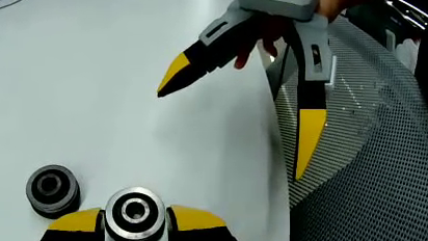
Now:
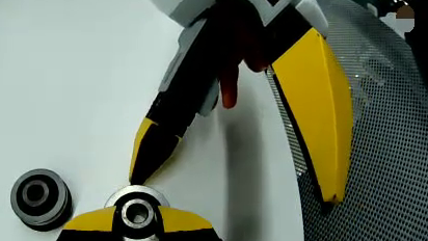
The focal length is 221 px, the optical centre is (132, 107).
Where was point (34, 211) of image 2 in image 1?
[46, 200]
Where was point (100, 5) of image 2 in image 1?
[124, 20]
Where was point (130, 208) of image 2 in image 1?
[129, 206]
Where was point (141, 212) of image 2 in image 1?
[139, 210]
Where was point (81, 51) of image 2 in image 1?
[103, 62]
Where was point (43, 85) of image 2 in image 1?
[65, 91]
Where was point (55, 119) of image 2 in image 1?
[74, 123]
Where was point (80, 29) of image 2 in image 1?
[104, 42]
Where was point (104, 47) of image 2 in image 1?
[125, 60]
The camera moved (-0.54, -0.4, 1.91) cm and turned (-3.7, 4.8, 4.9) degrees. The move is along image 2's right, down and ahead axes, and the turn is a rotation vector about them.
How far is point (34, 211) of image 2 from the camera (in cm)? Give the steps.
Same point in image 1: (46, 200)
Lens distortion: too large to triangulate
Depth ≈ 12.0 cm
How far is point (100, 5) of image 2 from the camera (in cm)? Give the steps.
Same point in image 1: (124, 20)
Lens distortion: too large to triangulate
Depth ≈ 45.4 cm
